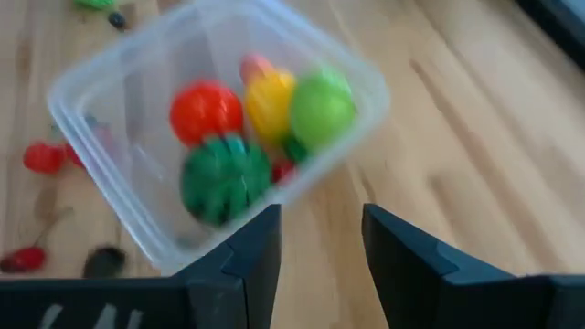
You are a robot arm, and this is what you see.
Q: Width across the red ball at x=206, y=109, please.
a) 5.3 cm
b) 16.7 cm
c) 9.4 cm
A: a
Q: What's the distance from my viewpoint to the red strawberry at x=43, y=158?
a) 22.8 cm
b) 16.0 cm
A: a
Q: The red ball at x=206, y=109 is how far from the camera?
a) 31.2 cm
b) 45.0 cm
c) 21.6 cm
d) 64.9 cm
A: c
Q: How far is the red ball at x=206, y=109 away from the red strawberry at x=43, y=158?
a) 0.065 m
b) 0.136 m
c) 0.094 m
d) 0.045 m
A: b
